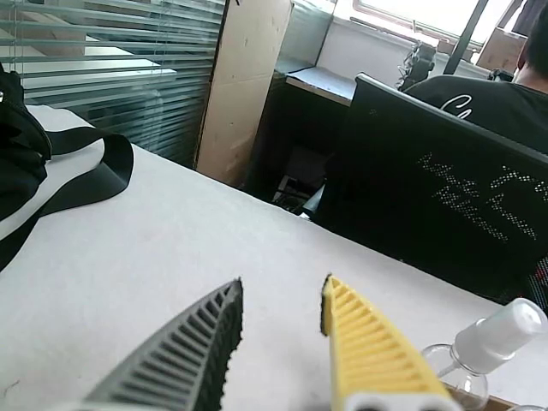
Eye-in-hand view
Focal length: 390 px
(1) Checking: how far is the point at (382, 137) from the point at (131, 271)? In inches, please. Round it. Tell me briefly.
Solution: Taking depth into account, the point at (382, 137) and the point at (131, 271) are 16 inches apart.
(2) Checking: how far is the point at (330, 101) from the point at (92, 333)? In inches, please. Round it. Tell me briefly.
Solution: Taking depth into account, the point at (330, 101) and the point at (92, 333) are 69 inches apart.
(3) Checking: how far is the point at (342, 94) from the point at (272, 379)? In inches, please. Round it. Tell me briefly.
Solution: Taking depth into account, the point at (342, 94) and the point at (272, 379) are 68 inches apart.
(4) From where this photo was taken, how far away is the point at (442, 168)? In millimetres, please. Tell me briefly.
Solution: Measured from the camera, the point at (442, 168) is 552 millimetres away.
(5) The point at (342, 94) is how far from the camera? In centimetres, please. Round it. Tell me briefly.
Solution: From the viewpoint of this photo, the point at (342, 94) is 185 centimetres away.
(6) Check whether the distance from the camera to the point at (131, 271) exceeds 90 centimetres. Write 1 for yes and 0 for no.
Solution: 0
